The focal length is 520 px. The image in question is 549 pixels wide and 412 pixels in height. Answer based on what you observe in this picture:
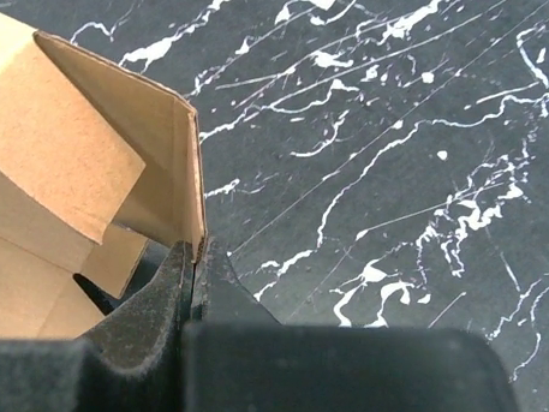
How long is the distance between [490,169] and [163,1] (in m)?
0.210

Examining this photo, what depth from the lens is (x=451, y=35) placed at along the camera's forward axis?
0.302 metres

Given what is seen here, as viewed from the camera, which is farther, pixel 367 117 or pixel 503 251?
pixel 367 117

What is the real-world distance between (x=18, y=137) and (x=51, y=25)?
9.05 inches

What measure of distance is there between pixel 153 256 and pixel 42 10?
0.188 meters

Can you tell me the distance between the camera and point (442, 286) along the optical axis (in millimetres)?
239

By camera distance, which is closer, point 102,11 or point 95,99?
point 95,99

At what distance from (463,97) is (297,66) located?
0.090 metres

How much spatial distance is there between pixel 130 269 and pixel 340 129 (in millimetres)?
130

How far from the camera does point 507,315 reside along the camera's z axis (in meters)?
0.235

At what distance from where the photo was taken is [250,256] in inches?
9.58

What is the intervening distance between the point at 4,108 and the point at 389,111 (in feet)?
0.696

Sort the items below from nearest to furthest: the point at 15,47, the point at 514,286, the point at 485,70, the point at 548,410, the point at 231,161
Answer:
the point at 15,47 → the point at 548,410 → the point at 514,286 → the point at 231,161 → the point at 485,70

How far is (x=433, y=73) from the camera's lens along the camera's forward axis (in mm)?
291

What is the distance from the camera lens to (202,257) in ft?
0.408

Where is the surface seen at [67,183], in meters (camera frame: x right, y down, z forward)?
(-0.051, -0.006, 0.124)

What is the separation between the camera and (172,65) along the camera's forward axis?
11.45 inches

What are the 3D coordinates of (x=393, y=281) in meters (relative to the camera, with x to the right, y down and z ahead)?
(0.052, 0.034, 0.240)

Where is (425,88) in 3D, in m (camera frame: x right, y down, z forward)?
(0.080, -0.063, 0.286)

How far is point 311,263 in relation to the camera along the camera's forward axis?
24.3cm

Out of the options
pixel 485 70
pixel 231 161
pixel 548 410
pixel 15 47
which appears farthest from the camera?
pixel 485 70

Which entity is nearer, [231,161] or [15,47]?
[15,47]

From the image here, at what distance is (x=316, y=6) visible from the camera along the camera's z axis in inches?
12.27
